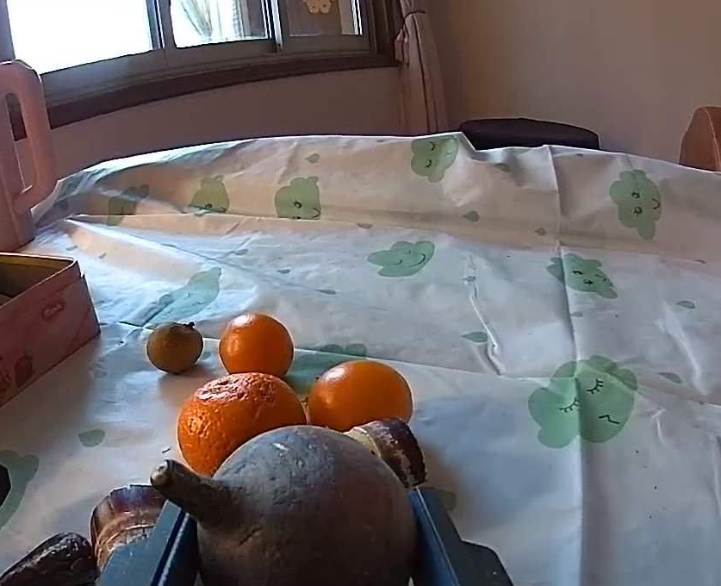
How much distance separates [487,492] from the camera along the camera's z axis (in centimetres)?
17.3

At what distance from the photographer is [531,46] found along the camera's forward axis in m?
2.24

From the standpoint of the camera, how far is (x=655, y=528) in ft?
0.49

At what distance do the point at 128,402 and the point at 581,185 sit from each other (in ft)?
1.20

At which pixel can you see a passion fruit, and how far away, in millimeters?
[307, 536], 84 millimeters

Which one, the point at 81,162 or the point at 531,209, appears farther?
the point at 81,162

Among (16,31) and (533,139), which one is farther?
(533,139)

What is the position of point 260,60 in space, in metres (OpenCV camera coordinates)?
(-0.329, -0.829, 1.722)

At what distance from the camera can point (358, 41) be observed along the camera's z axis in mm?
2205

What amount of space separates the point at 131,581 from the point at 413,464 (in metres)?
0.10

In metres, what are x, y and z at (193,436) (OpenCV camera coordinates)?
(-0.057, 0.049, 0.170)

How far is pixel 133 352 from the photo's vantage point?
27.0 cm

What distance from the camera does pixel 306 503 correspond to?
0.09 meters

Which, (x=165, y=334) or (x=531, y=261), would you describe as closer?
(x=165, y=334)

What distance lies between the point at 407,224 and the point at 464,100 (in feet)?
7.72

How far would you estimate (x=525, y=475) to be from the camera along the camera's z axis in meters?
0.18

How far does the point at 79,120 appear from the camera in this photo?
120.9 centimetres

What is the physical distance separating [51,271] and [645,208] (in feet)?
1.44
